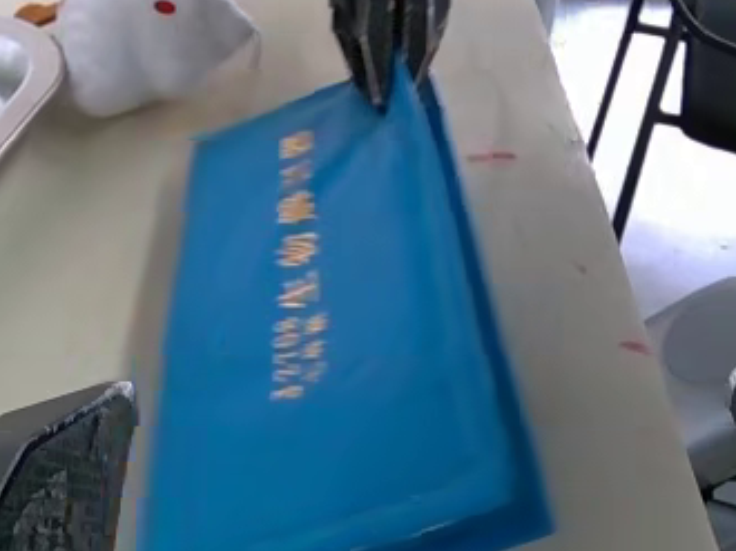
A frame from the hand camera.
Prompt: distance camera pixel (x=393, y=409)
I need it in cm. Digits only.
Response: 17.6

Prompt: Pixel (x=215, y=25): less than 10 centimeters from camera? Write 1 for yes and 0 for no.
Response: 0

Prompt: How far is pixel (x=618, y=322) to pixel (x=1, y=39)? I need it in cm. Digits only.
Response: 23.4

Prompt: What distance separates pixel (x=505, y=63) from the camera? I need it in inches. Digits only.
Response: 14.9

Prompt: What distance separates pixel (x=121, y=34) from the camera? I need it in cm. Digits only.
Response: 30.3

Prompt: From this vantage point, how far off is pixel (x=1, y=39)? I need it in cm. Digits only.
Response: 31.3

